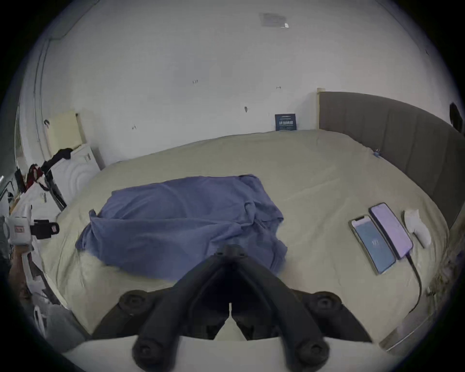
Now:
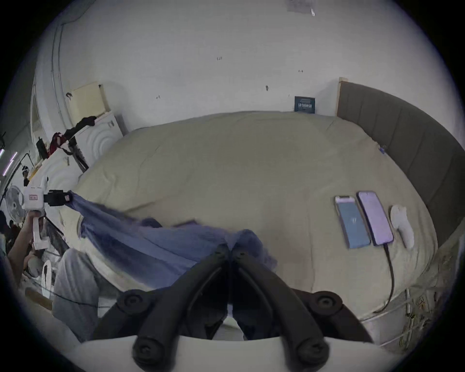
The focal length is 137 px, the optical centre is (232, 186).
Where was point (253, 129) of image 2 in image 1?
[238, 155]
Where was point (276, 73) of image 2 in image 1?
[254, 92]
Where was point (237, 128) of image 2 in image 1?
[220, 156]
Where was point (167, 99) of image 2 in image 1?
[143, 128]
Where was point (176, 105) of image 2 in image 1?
[153, 135]
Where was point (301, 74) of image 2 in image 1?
[279, 91]
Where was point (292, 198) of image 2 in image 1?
[306, 235]
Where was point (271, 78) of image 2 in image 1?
[249, 98]
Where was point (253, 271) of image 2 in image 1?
on the gripper
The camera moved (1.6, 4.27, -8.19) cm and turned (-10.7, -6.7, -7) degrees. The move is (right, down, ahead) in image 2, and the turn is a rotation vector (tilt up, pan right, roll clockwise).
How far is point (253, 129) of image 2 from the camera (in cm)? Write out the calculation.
In image 1: (238, 155)
Lens distortion: small
Without the rotation = (238, 155) rotated by (10.7, 6.7, 7) degrees = (261, 128)
Shift in x = 261 − 253 = 8 px, too small to triangulate
Depth by eye ≈ 63.5 cm
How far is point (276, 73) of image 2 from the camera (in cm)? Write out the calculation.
In image 1: (254, 92)
Lens distortion: too large to triangulate
Depth by eye ≈ 76.9 cm
